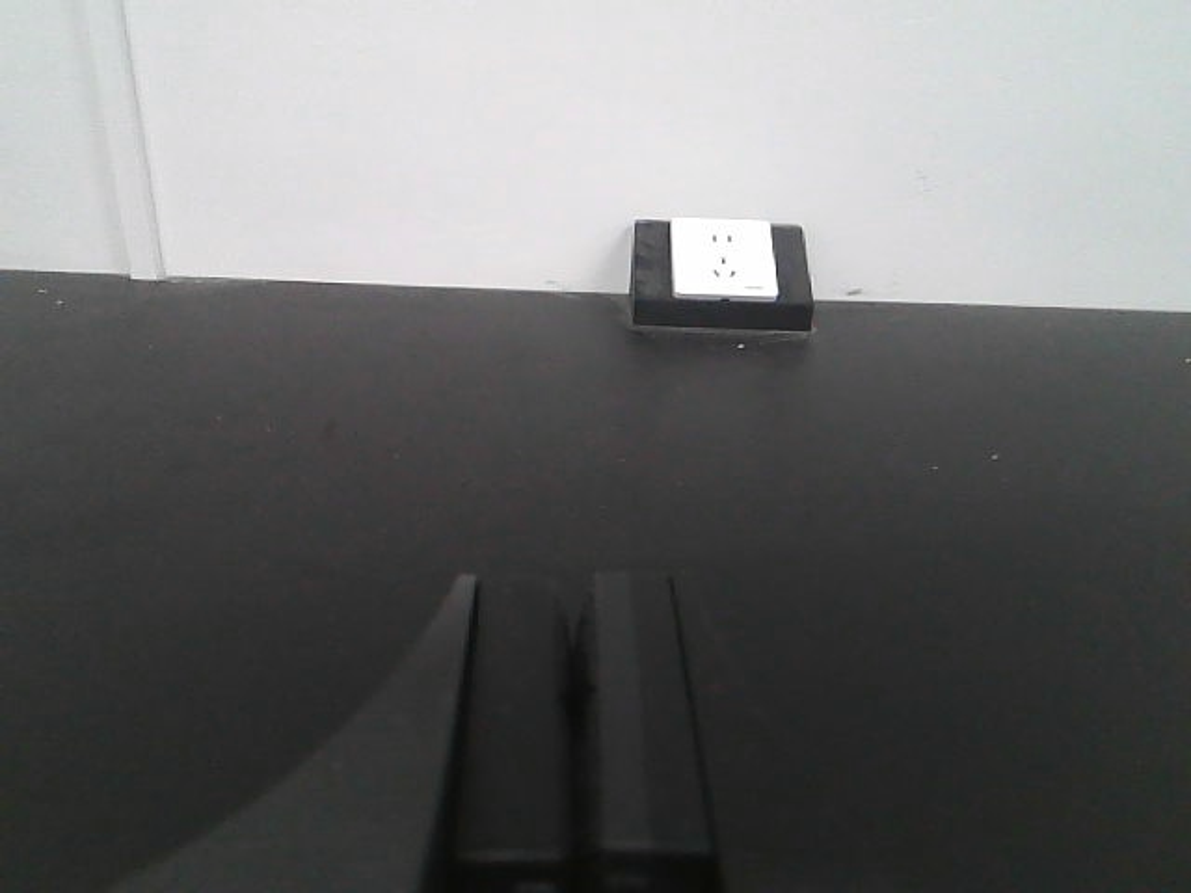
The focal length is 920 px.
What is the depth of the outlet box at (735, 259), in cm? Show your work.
Real size ≈ 8.4 cm
Edge pixels: (672, 259), (773, 259)
Size in pixels = 773 - 672 = 101 px
Depth = focal length · real size / size in pixels = 920 · 8.4 / 101 = 76.5 cm
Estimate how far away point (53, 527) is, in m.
0.455
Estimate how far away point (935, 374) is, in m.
0.673
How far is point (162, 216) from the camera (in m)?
0.811
